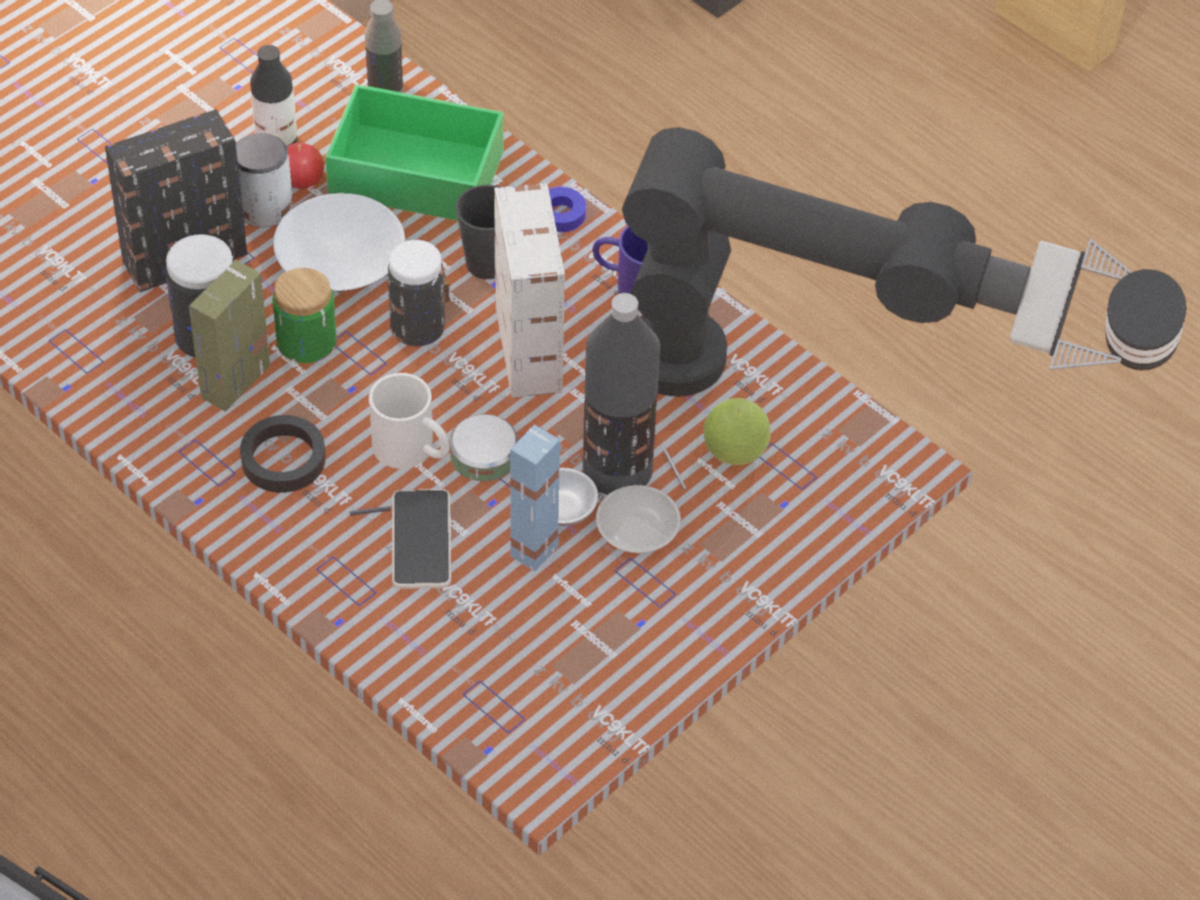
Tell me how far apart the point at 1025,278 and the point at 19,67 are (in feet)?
4.850

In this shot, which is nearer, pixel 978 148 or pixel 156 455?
pixel 156 455

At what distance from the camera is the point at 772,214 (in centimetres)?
350.5

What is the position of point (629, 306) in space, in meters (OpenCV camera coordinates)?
(0.034, -0.166, 3.435)

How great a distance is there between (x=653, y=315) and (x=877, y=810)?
3.567ft

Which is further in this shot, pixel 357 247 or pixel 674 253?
pixel 357 247

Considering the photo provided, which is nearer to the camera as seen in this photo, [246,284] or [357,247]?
[246,284]

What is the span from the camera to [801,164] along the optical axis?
5238 mm

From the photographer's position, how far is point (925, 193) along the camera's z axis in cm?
520.1

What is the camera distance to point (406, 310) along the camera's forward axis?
12.263 feet

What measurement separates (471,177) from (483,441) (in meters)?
0.482

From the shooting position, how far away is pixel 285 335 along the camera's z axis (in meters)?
3.736

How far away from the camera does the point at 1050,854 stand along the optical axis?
4370mm

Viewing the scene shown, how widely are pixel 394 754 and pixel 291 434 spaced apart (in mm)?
896

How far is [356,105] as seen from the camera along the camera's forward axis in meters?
3.995

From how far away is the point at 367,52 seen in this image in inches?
157.73

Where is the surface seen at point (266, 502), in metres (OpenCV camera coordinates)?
(-0.410, 0.064, 3.636)
